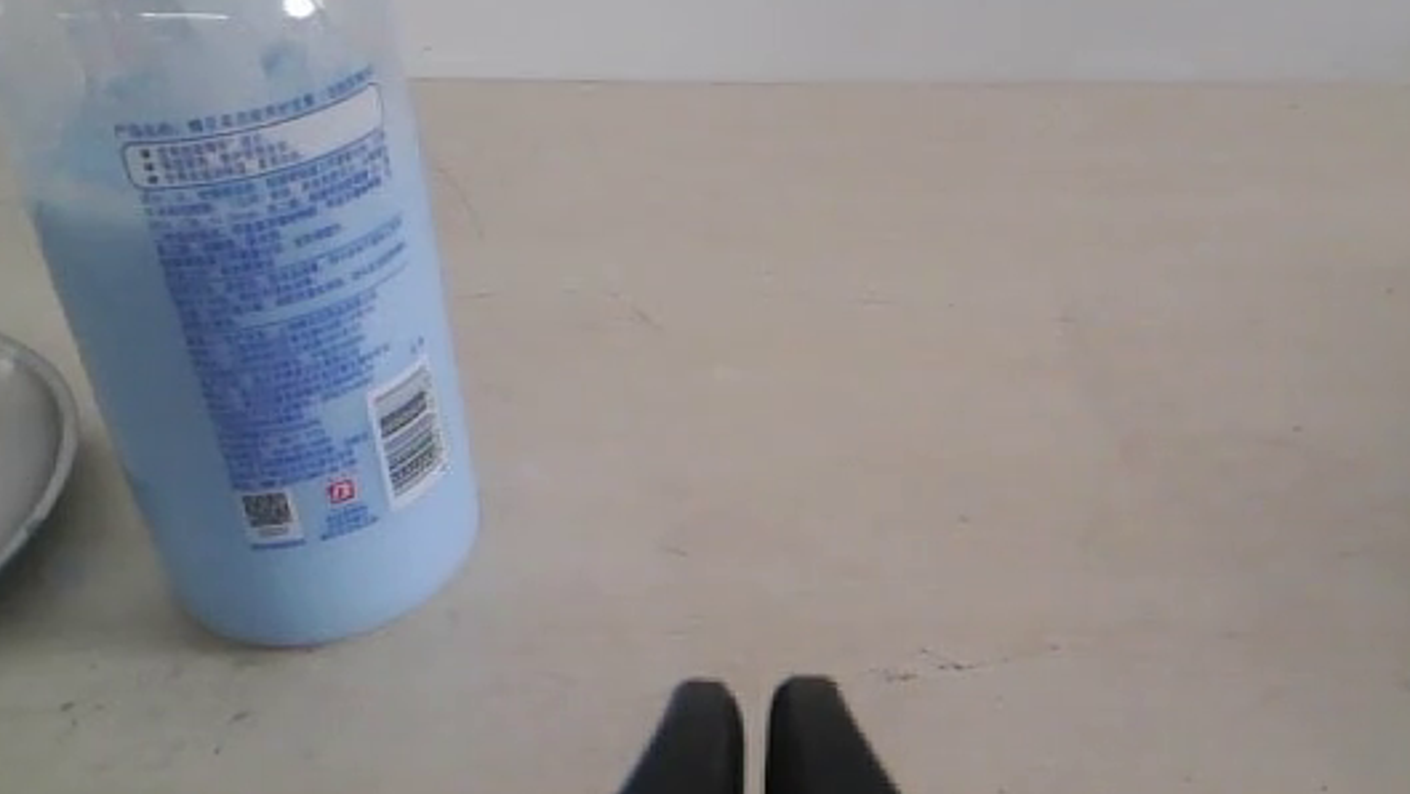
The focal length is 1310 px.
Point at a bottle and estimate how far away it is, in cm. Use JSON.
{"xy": [182, 30], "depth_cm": 22.4}
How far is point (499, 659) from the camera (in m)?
0.308
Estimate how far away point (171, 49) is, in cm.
22.4
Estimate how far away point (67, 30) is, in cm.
21.9
